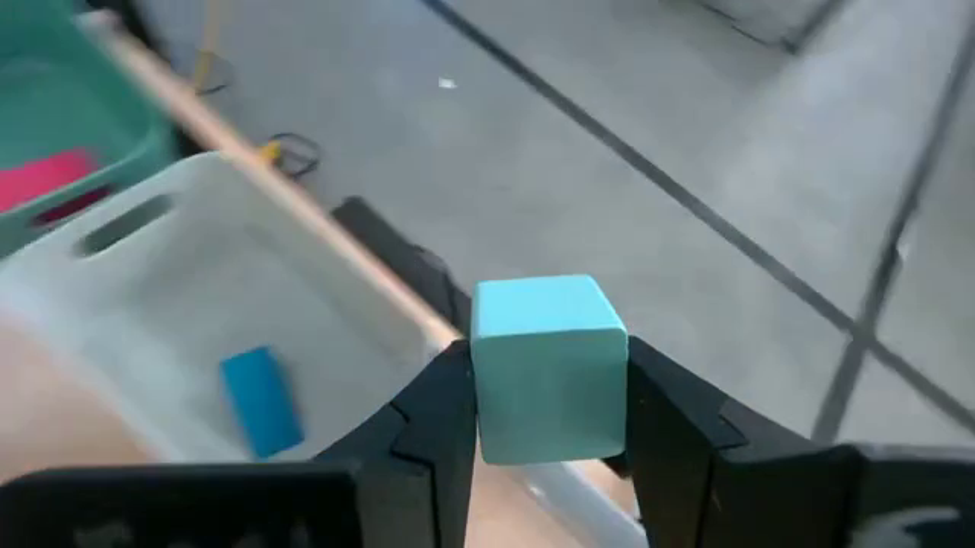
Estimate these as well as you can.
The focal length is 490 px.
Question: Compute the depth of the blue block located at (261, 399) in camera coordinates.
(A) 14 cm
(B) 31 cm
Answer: (B)

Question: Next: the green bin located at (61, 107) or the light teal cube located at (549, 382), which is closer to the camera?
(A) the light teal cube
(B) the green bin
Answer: (A)

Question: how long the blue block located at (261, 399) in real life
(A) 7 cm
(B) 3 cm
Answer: (A)

